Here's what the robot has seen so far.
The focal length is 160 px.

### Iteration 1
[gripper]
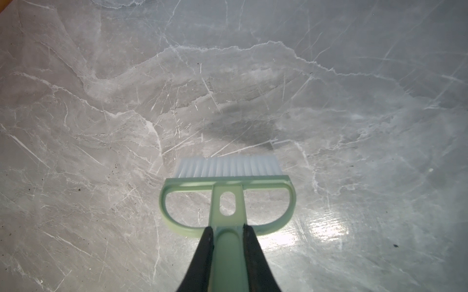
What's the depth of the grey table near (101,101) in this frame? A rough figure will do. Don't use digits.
Ten inches

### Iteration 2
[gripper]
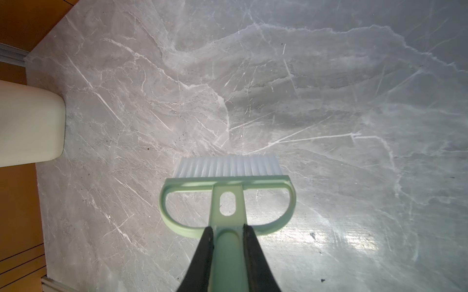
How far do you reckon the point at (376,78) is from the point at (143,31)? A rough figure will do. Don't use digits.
Fifteen inches
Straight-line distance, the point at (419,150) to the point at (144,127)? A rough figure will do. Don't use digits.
Fifteen inches
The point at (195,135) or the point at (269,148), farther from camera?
The point at (195,135)

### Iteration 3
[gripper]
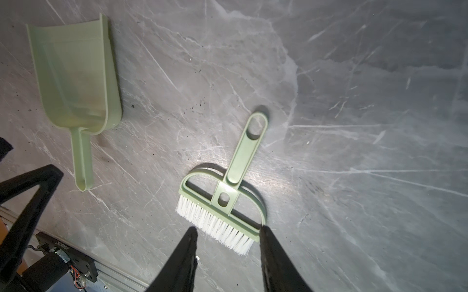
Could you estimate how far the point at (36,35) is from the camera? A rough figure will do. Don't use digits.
Eight inches
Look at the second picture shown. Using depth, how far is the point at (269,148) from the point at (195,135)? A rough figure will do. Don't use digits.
Five inches
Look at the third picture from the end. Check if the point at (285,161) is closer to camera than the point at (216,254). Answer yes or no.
No
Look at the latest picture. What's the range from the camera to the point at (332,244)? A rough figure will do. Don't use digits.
Six inches
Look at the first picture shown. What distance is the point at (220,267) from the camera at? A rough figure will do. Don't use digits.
Three inches
